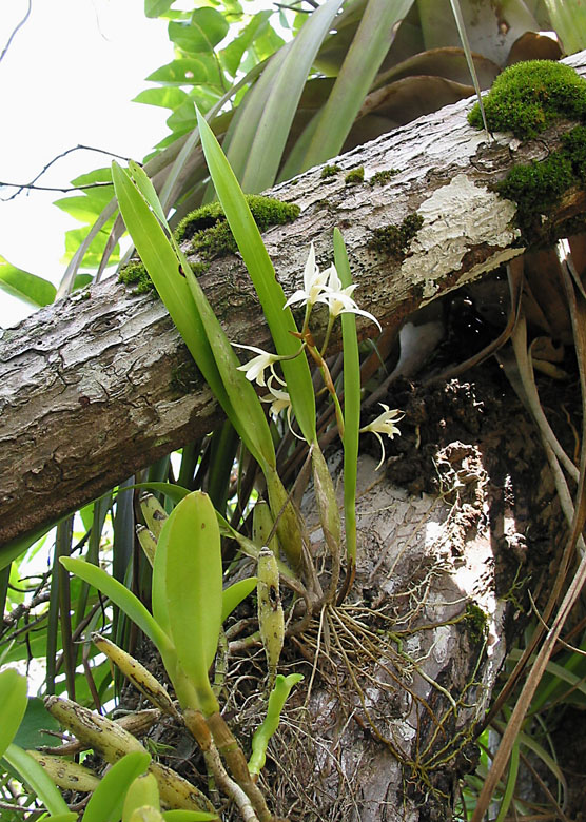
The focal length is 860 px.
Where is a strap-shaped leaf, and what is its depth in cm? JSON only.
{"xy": [264, 279], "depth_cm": 49.4}
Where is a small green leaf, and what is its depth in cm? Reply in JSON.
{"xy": [199, 31], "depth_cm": 90.5}
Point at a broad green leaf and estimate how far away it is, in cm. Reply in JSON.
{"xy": [350, 403], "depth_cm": 48.9}
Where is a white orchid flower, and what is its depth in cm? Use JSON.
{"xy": [310, 284], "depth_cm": 47.0}
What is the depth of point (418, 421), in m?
0.632
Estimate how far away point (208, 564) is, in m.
0.371
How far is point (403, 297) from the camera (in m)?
0.542
